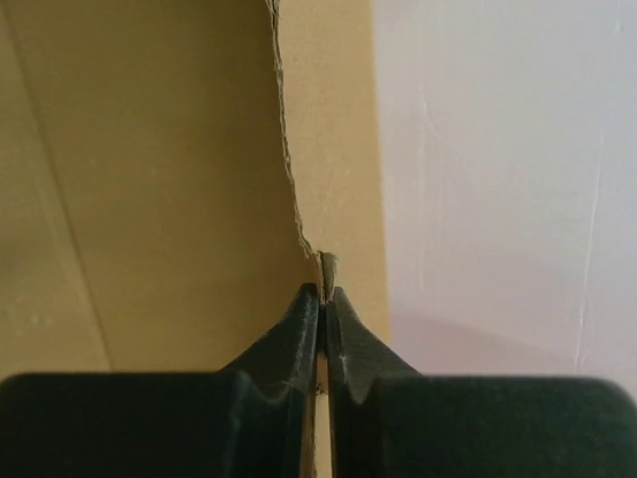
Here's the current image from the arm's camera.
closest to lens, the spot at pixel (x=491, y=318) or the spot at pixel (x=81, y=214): the spot at pixel (x=81, y=214)
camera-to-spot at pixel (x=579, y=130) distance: 34.7 centimeters
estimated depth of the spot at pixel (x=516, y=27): 35.1 centimeters
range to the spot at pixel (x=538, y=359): 42.1 centimeters
